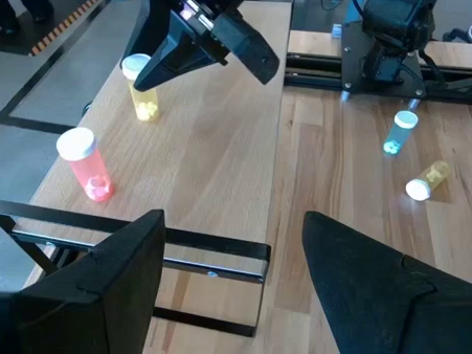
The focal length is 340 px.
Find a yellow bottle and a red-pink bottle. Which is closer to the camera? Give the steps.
Yellow bottle: at (420, 186), depth ~ 42.1 cm
Red-pink bottle: at (75, 145), depth ~ 23.9 cm
Comparison: 23.9 < 42.1
Closer to the camera: red-pink bottle
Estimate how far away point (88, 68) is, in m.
2.09
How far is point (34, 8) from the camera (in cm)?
246.3
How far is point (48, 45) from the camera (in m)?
2.31
